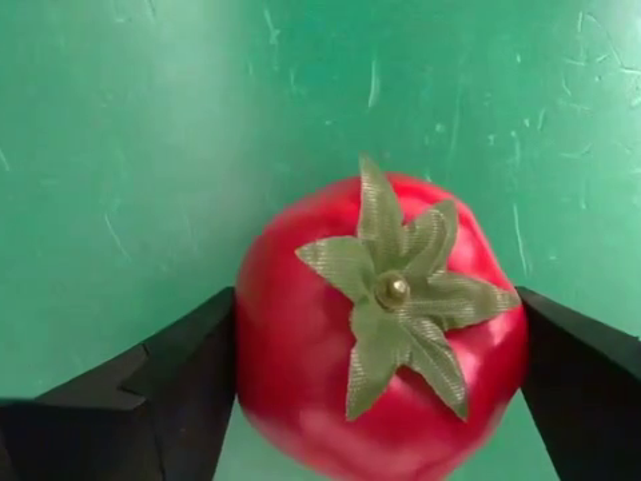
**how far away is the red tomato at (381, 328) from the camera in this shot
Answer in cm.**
roughly 7.4 cm

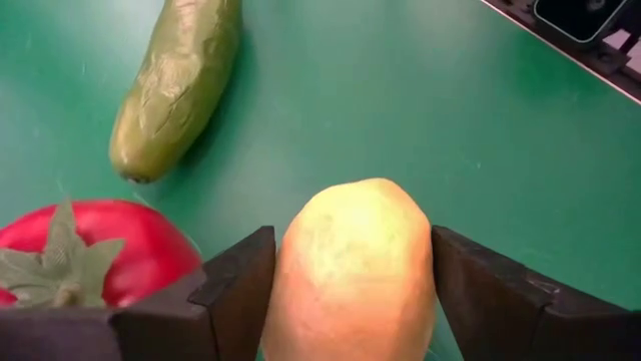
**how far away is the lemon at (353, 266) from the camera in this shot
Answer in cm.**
roughly 8.8 cm

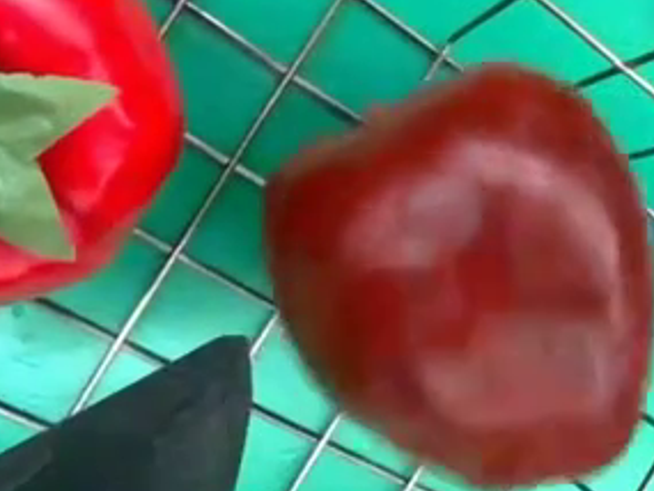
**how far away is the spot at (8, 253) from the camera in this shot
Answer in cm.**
roughly 13.0 cm

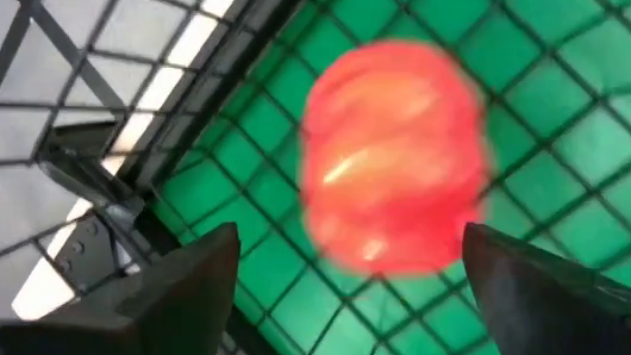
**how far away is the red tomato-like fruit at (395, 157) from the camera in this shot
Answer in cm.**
roughly 12.4 cm

